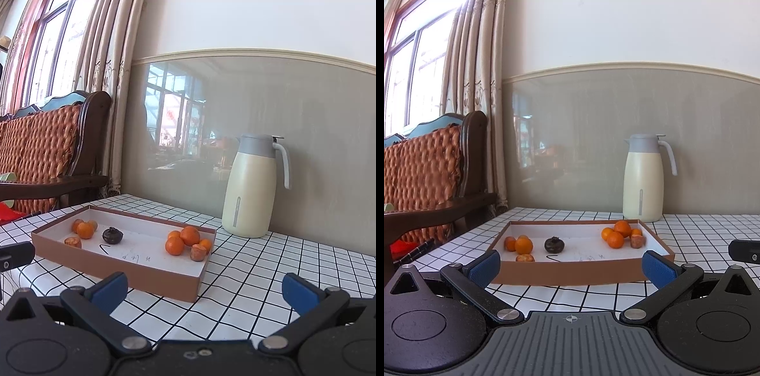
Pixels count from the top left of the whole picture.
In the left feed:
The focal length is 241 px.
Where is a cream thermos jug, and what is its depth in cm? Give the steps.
Pixel: (252, 192)
Opposite edges: (244, 237), (271, 135)
Span in pixels = √((271 − 244)² + (237 − 135)²) = 106 px
Actual span ≈ 27.8 cm
Distance from the camera = focal length × actual span / span in pixels = 241 × 27.8 / 106 = 63.2 cm
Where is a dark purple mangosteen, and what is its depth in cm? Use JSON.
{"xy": [112, 235], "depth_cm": 48.1}
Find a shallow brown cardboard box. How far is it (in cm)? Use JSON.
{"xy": [134, 276], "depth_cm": 35.1}
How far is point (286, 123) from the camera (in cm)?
65.7
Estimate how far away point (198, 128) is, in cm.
78.0
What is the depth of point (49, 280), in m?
0.326
